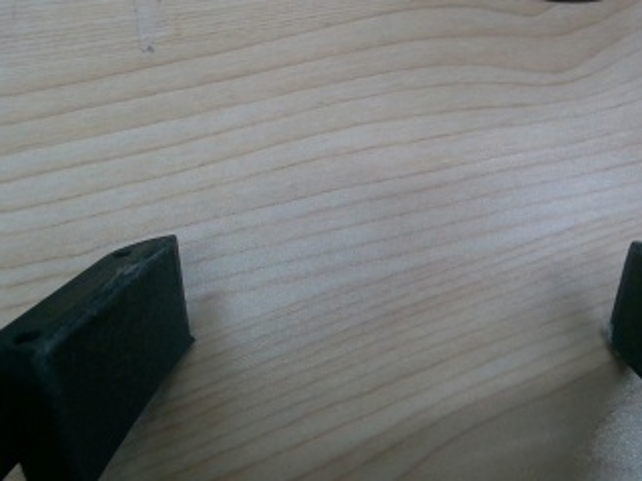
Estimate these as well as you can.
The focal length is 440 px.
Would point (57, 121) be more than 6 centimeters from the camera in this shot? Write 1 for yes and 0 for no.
1

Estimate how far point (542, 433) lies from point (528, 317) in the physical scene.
approximately 2.4 centimeters

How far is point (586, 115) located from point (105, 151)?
approximately 13.2 centimeters

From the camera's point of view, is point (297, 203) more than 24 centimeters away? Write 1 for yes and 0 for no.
0

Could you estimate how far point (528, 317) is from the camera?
approximately 9.3 centimeters

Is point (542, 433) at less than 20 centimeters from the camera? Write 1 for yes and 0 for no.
1

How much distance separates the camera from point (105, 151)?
approximately 11.9 centimeters

